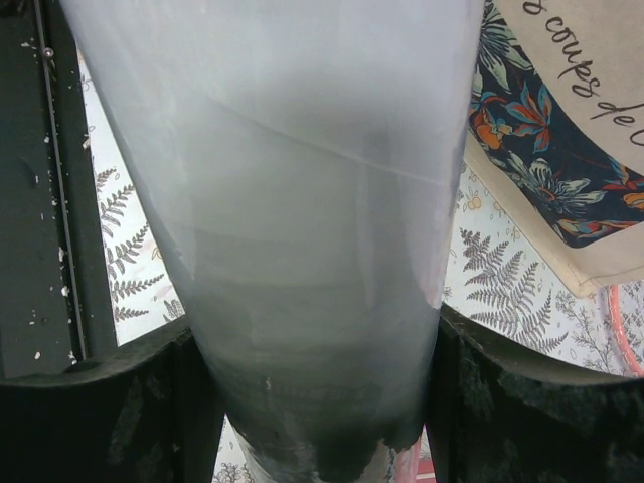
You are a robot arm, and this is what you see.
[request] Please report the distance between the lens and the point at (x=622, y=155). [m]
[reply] 0.238m.
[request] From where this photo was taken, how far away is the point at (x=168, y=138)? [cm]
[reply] 5.7cm.
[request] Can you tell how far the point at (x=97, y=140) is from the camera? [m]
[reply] 0.296m.
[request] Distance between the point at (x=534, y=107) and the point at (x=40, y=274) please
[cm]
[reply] 35.2cm.
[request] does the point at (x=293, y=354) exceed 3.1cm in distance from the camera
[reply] Yes.
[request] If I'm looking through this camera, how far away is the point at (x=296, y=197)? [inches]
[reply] 2.3in.
